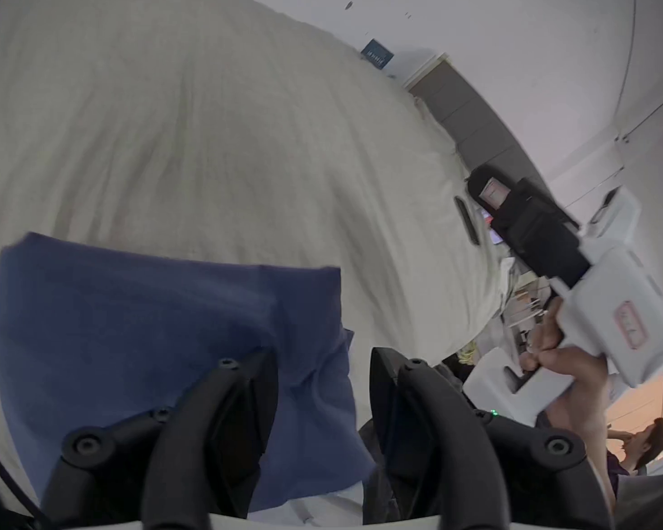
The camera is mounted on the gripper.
Query: How far do you reckon the surface at (234, 172) is from the surface at (171, 247)? Measure in inches. Just the number.
Result: 4.0
Query: Which sits further from the lens, the surface at (164, 288) or the surface at (234, 172)?
Result: surface at (234, 172)
Query: Work out how far the surface at (204, 86) is from the camera's viewpoint. Measure in inches. Just the number.
Result: 9.1
